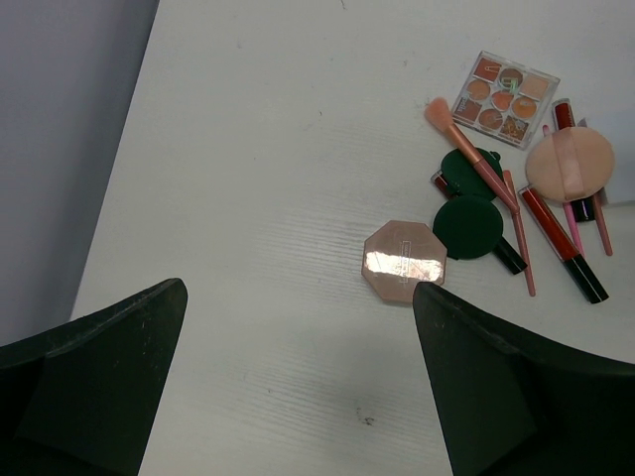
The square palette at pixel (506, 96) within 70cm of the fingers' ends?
Yes

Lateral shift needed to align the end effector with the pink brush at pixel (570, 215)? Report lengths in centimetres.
Right by 21.1cm

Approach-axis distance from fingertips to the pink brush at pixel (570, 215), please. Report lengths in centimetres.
13.3cm

